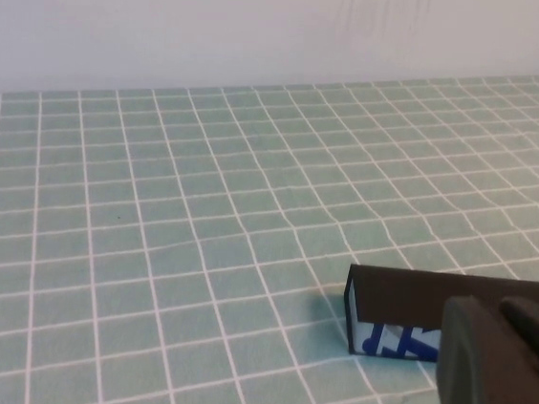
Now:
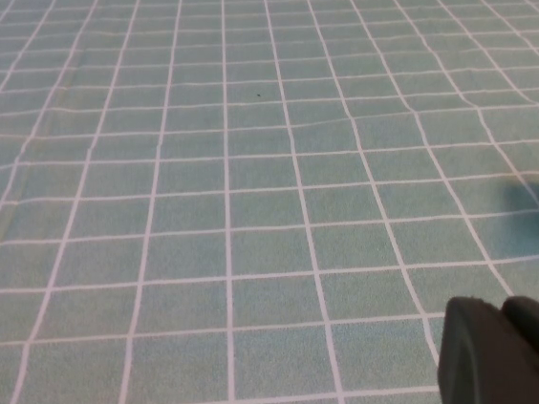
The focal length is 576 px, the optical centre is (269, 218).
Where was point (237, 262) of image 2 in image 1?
[107, 388]
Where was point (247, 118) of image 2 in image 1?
[110, 243]
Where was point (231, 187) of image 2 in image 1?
[99, 315]
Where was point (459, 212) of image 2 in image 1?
[278, 325]
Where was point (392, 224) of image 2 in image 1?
[229, 341]
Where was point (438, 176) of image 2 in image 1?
[264, 292]
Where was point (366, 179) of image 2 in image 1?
[209, 298]
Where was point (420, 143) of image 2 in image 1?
[251, 262]
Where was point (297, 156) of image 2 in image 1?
[154, 279]
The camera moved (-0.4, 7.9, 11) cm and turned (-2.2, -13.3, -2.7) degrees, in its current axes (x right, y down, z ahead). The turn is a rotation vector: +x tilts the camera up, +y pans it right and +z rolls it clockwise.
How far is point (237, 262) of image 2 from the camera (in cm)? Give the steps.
In image 1: (107, 388)
Lens distortion: small
With the camera's turn undone = (107, 388) rotated by (2.2, 13.3, 2.7) degrees = (239, 354)
Shift in y = 354 - 262 = 92 px
Pixels from centre = 354 - 218 = 136 px
Depth = (focal length * move down - pixels from centre * move ahead) / shift = (576 * 7.9 - 136 * 11) / 92 = (4550.4 - 1496) / 92 = 3054.4 / 92 = 33.2 cm
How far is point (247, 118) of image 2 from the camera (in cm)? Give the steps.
In image 1: (110, 243)
Lens distortion: small
With the camera's turn undone = (110, 243) rotated by (2.2, 13.3, 2.7) degrees = (247, 216)
Shift in y = 216 - 118 = 98 px
Pixels from centre = 216 - 218 = -2 px
Depth = (focal length * move down - pixels from centre * move ahead) / shift = (576 * 7.9 - (-2) * 11) / 98 = (4550.4 - (-22)) / 98 = 4572.4 / 98 = 46.7 cm
